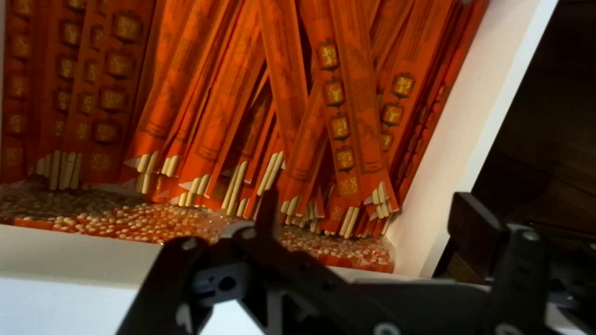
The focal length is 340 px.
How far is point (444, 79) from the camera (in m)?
0.288
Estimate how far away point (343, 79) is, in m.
0.257
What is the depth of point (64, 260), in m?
0.169
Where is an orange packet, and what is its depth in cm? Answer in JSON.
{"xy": [278, 14], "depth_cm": 24.5}
